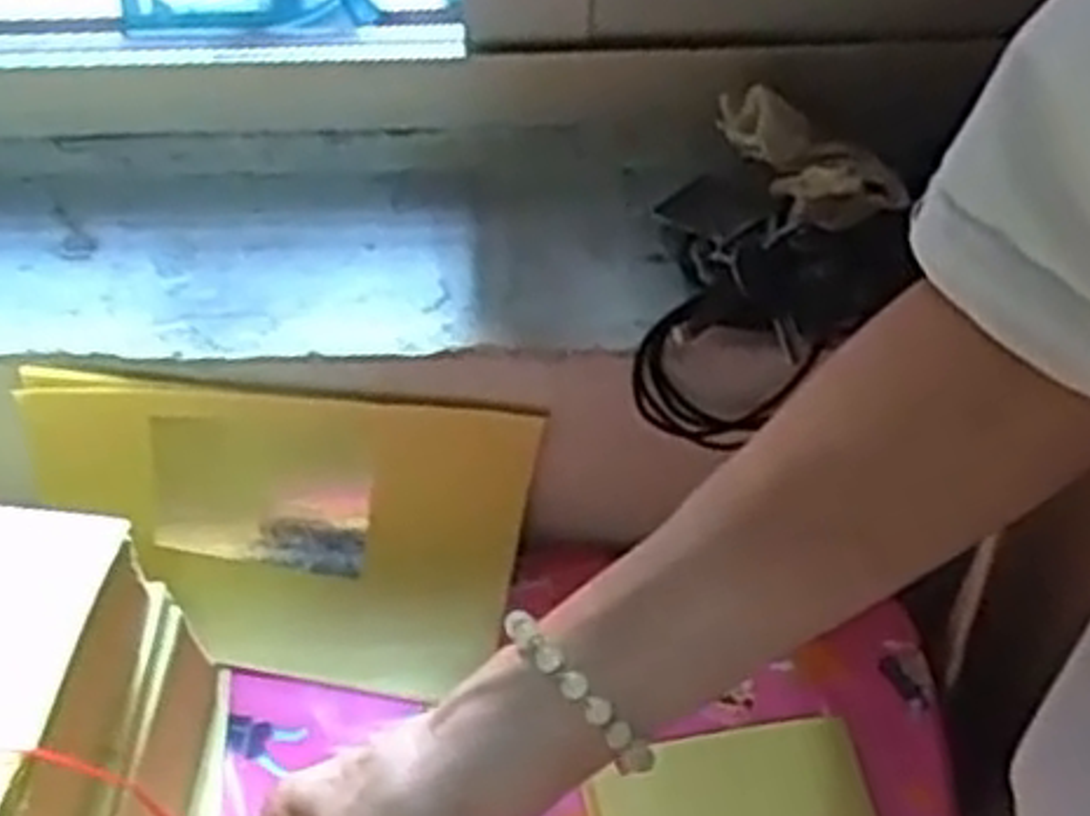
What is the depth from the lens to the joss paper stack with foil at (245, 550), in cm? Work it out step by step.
Edges: (27, 464), (526, 510)
True size across the line of sight ≈ 23.0 cm
Size in pixels = sqrt((526 - 27)^2 + (510 - 464)^2) = 501 px
Focal length ≈ 1450 px
Distance from the camera = focal length * true size / size in pixels = 1450 * 23.0 / 501 = 66.6 cm
